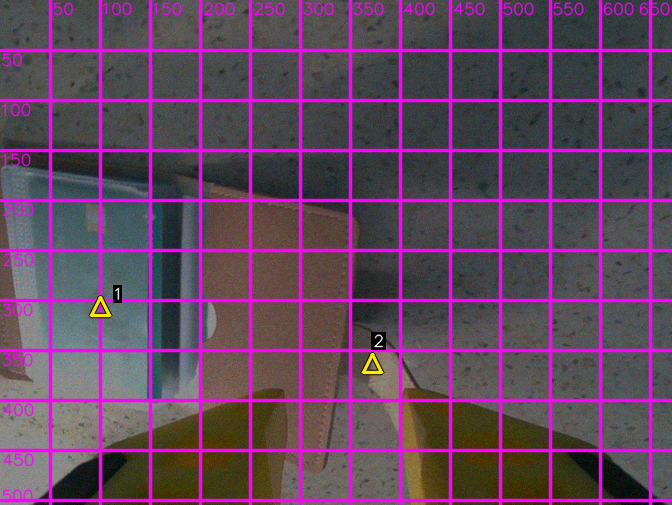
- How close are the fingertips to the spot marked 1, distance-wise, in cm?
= 12.1
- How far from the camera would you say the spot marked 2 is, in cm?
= 15.6
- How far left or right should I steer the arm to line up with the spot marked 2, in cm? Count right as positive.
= 1.2
